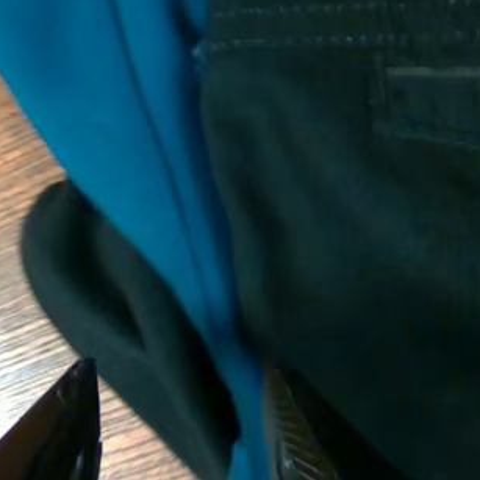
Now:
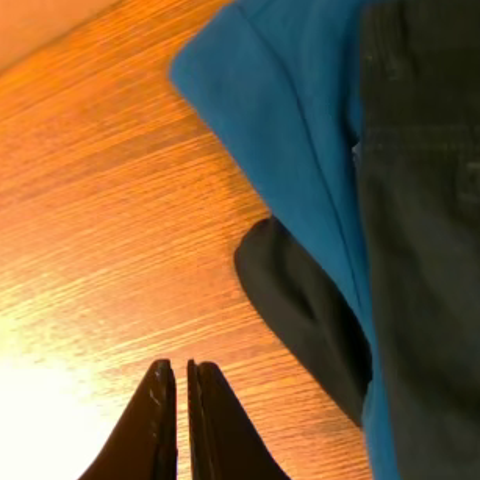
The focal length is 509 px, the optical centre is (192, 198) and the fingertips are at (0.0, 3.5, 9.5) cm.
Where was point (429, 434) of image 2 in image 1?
out of view
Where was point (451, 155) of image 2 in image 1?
[360, 55]
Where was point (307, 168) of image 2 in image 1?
[119, 89]
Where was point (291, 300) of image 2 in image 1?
[108, 316]
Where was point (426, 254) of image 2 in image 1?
[324, 231]
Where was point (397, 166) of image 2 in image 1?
[268, 75]
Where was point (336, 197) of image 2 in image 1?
[169, 138]
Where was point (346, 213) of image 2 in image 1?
[185, 165]
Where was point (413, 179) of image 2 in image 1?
[297, 97]
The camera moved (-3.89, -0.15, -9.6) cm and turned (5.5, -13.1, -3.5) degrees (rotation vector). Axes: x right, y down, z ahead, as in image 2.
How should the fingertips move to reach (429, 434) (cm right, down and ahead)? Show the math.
In image 1: out of view, so can't triangulate
Depth ≈ 17.9 cm
Right of the camera ≈ 8.5 cm
Down from the camera ≈ 8.4 cm
From the fingertips = (right, down, depth) − fingertips = (8.5, 8.4, 17.9) − (0.0, 3.5, 9.5) = (8.5, 4.9, 8.4) cm
Between the fingers? no
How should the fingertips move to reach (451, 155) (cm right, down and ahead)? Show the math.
In image 1: (360, 55)
Lens distortion: small
With the camera's turn undone = (360, 55) rotated by (-5.5, 13.1, 3.5) degrees = (505, 109)
Shift in x = 505 − 451 = 54 px
Pixels from centre = 505 − 192 = 313 px
Depth = (focal length × move right − pixels from centre × move ahead) / shift = (509 × (-3.89) − 313 × (-9.6)) / 54 = (-1980.01 − (-3004.8)) / 54 = 1024.79 / 54 = 19.0 cm
Right of the camera = (x − centre x) × depth / focal length = (451 − 192) × 19.0 / 509 = 9.7 cm
Down from the camera = (y − centre y) × depth / focal length = (155 − 198) × 19.0 / 509 = -1.6 cm
From the fingertips = (right, down, depth) − fingertips = (9.7, -1.6, 19.0) − (0.0, 3.5, 9.5) = (9.7, -5.1, 9.5) cm
Between the fingers? no
